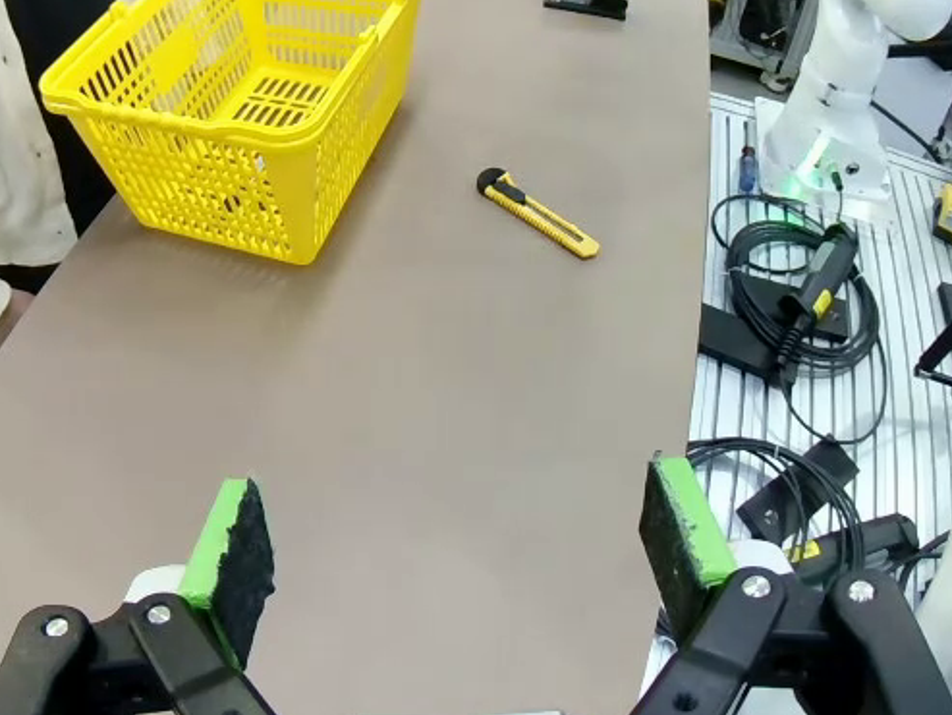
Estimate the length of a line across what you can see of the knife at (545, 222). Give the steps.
True size ≈ 14.1 cm
Edges: (481, 174), (593, 258)
Size in pixels = √((593 − 481)² + (258 − 174)²) = 140 px
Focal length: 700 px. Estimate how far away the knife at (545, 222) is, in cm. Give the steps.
Distance from the camera = focal length × true size ÷ size in pixels = 700 × 14.1 ÷ 140 = 70.5 cm
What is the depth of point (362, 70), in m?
0.533
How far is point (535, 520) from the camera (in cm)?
48.4
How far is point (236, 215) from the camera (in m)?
0.573
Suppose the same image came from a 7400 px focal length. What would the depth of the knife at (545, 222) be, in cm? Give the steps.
Distance from the camera = focal length × true size ÷ size in pixels = 7400 × 14.1 ÷ 140 = 745.3 cm
